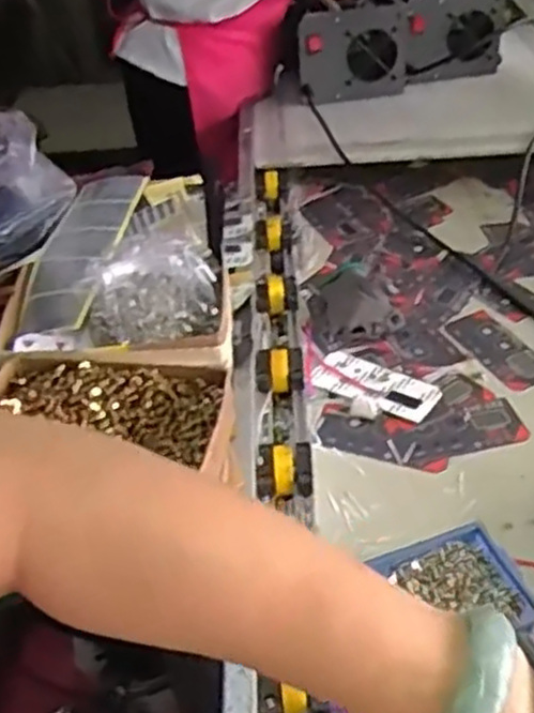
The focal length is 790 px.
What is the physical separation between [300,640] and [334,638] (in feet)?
0.04

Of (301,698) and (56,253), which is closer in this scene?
(301,698)

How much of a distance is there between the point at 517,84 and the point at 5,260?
0.94m

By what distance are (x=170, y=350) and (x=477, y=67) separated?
0.91 meters

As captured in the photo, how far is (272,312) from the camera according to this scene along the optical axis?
38.44 inches

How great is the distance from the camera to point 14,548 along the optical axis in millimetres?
284

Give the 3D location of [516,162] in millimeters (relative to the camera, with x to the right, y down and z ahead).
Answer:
(390, -305, 1206)

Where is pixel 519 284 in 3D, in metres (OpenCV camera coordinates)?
(0.341, -0.098, 1.044)

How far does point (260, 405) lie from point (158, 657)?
0.30 metres

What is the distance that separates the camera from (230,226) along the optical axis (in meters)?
1.04

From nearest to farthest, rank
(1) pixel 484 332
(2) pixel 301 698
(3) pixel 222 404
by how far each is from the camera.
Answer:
(2) pixel 301 698
(3) pixel 222 404
(1) pixel 484 332

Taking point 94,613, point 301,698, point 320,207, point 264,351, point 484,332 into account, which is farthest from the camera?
point 320,207

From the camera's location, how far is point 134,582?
0.937 feet

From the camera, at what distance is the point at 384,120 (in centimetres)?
133.2

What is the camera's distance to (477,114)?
126.8cm

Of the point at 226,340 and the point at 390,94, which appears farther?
the point at 390,94

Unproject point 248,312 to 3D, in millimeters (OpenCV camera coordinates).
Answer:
(-20, -51, 901)

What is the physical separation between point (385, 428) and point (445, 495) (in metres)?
0.10

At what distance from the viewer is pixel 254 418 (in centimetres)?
78.5

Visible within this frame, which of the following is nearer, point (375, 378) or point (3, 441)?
point (3, 441)

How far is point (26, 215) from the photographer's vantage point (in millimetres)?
938

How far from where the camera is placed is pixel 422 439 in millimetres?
834

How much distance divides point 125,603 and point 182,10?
119.4cm
